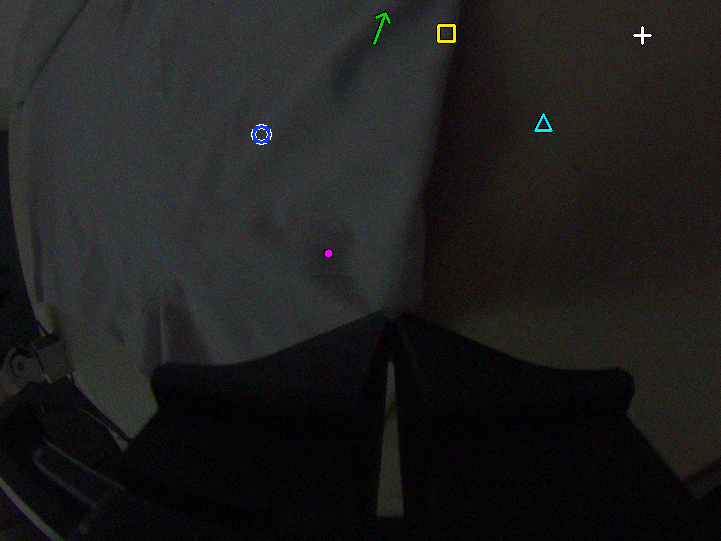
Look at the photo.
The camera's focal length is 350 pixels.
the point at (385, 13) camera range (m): 0.08
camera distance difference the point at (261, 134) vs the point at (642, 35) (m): 0.06
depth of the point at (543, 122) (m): 0.08
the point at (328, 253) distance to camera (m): 0.12
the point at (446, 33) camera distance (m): 0.08
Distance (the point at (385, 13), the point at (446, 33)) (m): 0.02
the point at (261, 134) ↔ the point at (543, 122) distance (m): 0.10
